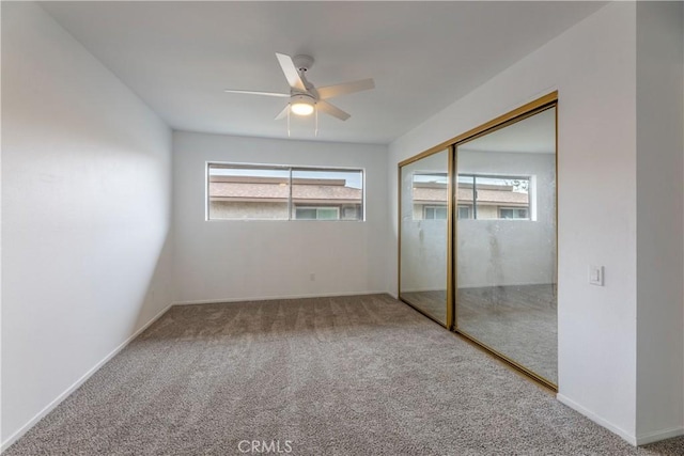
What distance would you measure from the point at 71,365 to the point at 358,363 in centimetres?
216

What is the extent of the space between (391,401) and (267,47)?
2726mm

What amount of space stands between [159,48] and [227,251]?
9.67 ft

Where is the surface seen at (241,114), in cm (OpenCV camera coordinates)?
(-124, -139, 363)

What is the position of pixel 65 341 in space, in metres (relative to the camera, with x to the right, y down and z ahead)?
(-1.93, 0.79, 2.06)

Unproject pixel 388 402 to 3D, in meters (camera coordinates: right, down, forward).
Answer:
(0.32, 1.21, 2.05)

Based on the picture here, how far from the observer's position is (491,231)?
2.92 metres

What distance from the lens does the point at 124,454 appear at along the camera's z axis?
159 cm

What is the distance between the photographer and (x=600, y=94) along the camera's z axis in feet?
5.94

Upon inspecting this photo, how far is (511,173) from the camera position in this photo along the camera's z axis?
2658 millimetres

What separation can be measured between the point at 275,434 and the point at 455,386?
137 centimetres

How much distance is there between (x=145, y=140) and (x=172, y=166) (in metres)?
0.97

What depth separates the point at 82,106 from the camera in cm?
225

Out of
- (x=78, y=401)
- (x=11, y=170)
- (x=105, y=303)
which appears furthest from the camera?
(x=105, y=303)

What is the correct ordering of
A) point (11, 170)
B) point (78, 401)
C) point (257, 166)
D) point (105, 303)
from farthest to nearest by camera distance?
1. point (257, 166)
2. point (105, 303)
3. point (78, 401)
4. point (11, 170)

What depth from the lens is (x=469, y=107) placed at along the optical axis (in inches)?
119

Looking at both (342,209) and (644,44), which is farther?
(342,209)

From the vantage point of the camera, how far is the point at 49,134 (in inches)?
75.1

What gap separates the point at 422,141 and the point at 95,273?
149 inches

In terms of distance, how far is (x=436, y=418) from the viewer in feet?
6.21

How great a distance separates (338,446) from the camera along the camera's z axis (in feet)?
5.41

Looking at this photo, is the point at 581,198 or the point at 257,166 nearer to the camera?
the point at 581,198

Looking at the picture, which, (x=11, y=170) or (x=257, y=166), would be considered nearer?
(x=11, y=170)
